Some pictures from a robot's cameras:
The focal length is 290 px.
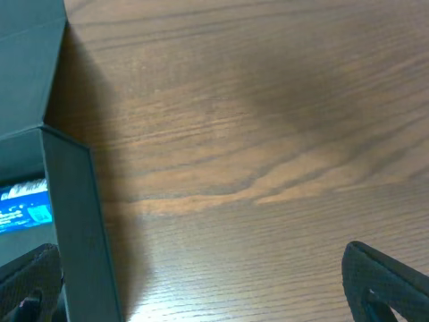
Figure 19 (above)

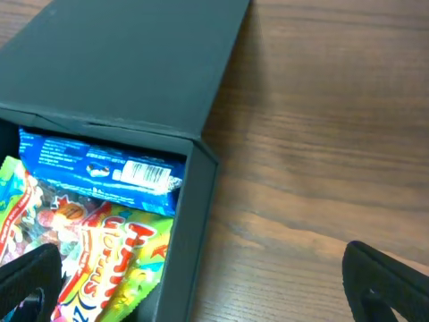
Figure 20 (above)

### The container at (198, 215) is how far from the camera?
20.9 cm

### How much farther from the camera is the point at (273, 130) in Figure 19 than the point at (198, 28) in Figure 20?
5.7 cm

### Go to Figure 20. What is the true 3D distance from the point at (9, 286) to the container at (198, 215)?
14.4 cm

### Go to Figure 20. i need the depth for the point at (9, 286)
7.1 cm

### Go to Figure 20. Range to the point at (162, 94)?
19.4 cm

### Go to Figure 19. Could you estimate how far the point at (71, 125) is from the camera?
30.9 cm

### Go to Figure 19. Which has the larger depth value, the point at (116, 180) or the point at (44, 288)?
the point at (116, 180)

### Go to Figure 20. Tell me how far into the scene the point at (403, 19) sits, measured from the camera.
24.5 cm

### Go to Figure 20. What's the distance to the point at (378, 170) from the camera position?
22.8 cm

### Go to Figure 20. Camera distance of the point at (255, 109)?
25.3 cm

